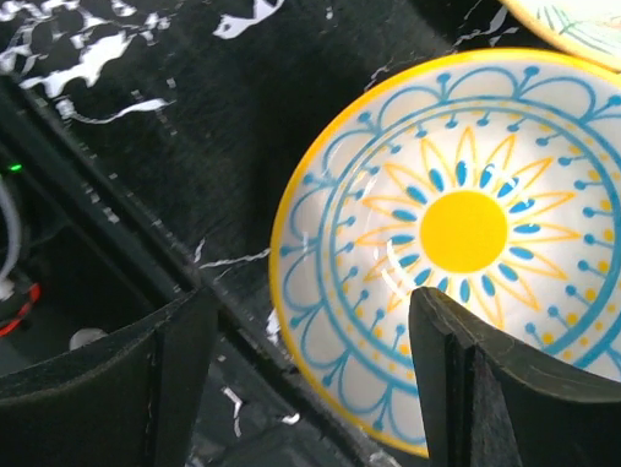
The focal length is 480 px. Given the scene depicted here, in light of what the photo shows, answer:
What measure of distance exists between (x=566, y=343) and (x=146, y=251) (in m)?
0.165

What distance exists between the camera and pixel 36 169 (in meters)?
0.200

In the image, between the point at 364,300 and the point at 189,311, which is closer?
the point at 189,311

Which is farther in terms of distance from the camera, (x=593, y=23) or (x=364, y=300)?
(x=364, y=300)

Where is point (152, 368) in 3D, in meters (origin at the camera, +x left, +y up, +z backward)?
(0.031, -0.026, -0.095)

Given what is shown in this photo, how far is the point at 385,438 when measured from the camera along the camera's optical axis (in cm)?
14.9

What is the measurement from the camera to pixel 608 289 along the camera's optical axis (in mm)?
146

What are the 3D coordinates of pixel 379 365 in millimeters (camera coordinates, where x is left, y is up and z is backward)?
(-24, -45, -163)

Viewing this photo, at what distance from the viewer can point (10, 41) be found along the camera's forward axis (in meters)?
0.185

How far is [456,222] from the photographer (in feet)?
0.564

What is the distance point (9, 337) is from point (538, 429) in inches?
9.36

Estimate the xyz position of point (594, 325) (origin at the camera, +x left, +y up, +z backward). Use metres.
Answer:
(-0.092, -0.030, -0.150)

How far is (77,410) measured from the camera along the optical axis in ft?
0.221

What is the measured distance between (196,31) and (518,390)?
159 mm

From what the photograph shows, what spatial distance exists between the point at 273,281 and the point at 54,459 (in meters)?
0.080

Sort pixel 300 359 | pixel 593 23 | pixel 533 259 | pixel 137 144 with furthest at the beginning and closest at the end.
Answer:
pixel 137 144
pixel 533 259
pixel 300 359
pixel 593 23

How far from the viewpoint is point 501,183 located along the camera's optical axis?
0.163 metres

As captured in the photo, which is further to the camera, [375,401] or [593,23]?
[375,401]

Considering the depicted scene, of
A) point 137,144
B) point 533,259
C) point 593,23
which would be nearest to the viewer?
point 593,23

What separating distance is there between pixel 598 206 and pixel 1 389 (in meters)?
0.153

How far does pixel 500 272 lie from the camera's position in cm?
17.3

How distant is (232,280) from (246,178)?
0.044 m

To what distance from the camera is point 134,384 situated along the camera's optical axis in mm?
87
